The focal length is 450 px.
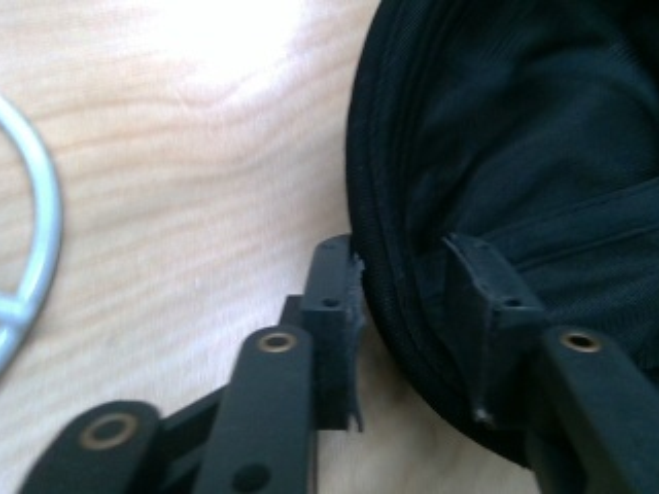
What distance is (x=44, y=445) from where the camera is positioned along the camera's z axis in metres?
0.095

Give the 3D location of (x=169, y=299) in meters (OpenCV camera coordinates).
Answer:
(-0.040, 0.013, 0.114)

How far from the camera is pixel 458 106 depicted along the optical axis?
139 millimetres

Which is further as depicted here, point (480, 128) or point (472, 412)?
point (480, 128)

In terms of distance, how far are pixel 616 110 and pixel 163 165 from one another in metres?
0.153

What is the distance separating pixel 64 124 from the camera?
0.134 m

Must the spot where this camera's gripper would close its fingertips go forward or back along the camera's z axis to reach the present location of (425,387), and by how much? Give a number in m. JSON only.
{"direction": "back", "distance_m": 0.027}

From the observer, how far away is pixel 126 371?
0.343 feet

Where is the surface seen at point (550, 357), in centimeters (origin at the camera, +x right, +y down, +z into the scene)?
(3.2, 1.6, 6.3)

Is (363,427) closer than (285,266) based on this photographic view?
Yes

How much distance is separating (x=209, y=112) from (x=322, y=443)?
106 millimetres

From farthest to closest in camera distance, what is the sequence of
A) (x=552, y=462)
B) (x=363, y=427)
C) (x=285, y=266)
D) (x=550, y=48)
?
1. (x=550, y=48)
2. (x=285, y=266)
3. (x=363, y=427)
4. (x=552, y=462)

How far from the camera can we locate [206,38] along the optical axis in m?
0.164

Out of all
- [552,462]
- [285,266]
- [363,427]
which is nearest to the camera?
[552,462]

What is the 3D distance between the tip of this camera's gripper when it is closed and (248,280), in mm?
38

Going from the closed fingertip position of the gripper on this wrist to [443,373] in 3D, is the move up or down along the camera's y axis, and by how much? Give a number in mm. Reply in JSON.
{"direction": "down", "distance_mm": 17}

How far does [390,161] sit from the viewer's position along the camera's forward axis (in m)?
0.094

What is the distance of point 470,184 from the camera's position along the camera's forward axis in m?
0.125

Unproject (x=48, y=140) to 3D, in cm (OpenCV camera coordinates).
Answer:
(-7.9, -3.0, 13.0)

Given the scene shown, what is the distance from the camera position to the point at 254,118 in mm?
149

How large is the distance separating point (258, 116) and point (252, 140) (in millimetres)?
11

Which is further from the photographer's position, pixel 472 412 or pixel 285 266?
pixel 285 266

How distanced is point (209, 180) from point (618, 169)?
130 millimetres

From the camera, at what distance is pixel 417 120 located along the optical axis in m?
0.117

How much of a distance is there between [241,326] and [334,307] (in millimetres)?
48

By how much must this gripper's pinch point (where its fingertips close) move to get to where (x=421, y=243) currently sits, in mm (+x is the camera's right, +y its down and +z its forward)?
(8, -8, 1)
